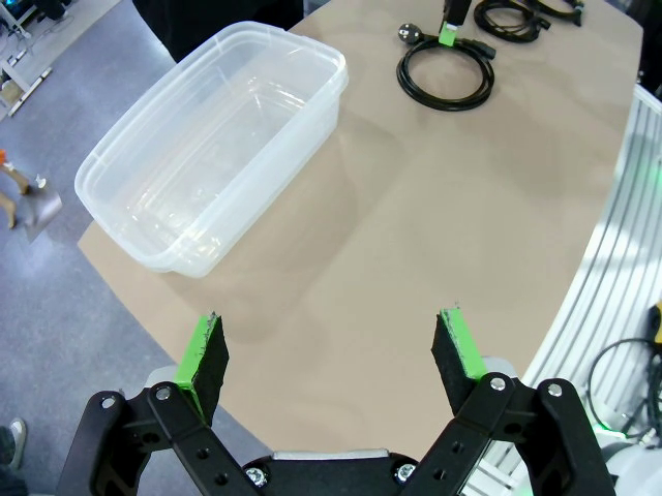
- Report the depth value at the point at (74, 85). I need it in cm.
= 197.5
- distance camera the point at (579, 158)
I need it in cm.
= 46.1
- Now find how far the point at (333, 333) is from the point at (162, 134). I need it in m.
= 0.354
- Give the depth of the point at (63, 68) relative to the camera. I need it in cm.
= 208.7
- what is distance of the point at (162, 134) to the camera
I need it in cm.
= 47.1
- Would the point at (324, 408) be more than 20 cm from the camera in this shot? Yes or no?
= Yes
